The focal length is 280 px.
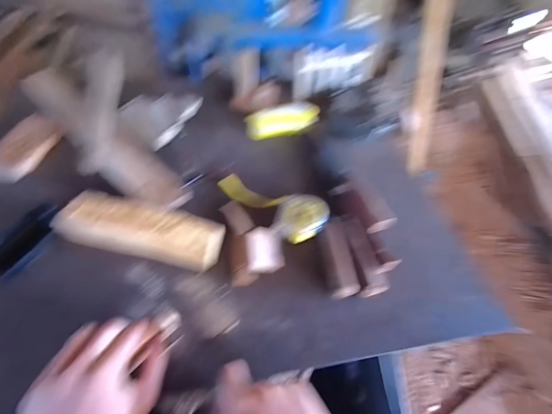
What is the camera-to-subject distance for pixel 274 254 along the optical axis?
1.317 ft

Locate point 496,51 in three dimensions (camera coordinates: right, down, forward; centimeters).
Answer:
(132.0, -93.2, 167.5)

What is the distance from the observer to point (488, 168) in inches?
61.66

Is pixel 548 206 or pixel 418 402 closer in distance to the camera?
pixel 418 402

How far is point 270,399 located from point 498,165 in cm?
181.4

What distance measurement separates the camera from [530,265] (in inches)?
53.18

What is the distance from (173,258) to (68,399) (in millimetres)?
176

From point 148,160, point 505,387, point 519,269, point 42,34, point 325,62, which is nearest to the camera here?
point 148,160

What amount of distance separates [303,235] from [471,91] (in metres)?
2.120

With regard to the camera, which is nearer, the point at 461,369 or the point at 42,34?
the point at 461,369

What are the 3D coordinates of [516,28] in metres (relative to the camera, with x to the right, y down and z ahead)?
(1.342, -0.998, 1.560)

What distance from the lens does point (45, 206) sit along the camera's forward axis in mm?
396

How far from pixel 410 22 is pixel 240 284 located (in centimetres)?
138.7

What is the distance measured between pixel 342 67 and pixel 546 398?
1.321 meters

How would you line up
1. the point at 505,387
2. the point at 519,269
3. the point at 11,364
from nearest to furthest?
the point at 11,364 → the point at 505,387 → the point at 519,269

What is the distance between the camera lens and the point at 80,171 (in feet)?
1.353

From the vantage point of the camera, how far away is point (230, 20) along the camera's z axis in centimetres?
74.9

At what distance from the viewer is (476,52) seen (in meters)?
1.749

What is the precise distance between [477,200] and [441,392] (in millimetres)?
1093

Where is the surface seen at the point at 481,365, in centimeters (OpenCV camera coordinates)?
(75.4, 58.2, 102.6)

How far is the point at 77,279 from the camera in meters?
0.365

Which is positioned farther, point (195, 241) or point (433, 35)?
point (433, 35)

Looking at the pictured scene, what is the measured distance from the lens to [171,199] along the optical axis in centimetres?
43.1
